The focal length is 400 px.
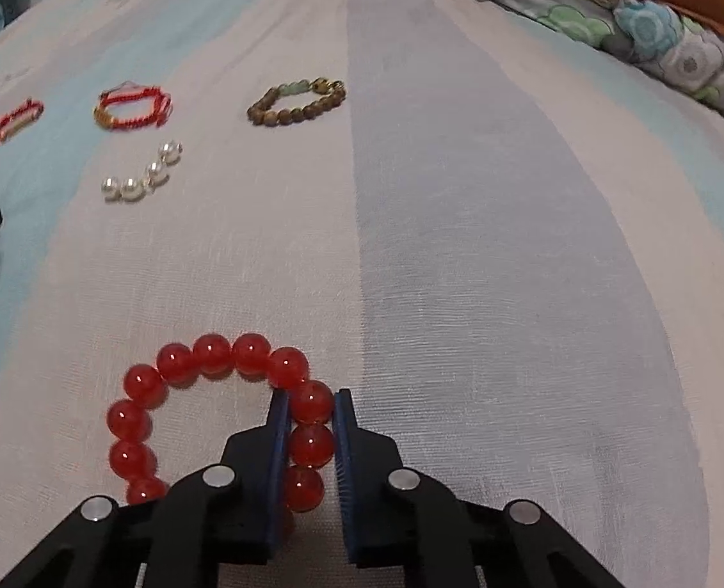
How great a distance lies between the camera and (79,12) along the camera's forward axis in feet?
1.820

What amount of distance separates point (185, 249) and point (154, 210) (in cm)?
3.4

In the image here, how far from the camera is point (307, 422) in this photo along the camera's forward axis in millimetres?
109

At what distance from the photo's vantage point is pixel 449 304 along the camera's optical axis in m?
0.146

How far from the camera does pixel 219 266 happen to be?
147mm

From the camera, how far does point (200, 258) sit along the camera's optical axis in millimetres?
148

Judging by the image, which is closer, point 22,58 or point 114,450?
point 114,450

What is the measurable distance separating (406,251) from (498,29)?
515 mm

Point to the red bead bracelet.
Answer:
[176,393]

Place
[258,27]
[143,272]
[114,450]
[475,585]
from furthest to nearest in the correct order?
[258,27] > [143,272] > [114,450] > [475,585]

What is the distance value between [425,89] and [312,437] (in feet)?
0.820

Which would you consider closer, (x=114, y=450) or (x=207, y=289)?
(x=114, y=450)

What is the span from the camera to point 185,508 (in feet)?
0.192

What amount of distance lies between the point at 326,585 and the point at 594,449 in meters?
0.100

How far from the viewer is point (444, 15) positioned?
0.469 metres

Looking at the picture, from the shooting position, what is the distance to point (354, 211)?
0.554 ft

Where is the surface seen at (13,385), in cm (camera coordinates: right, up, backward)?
(-13.6, -3.6, -10.7)

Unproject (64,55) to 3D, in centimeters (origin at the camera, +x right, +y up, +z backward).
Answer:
(-42.1, 36.2, -37.4)
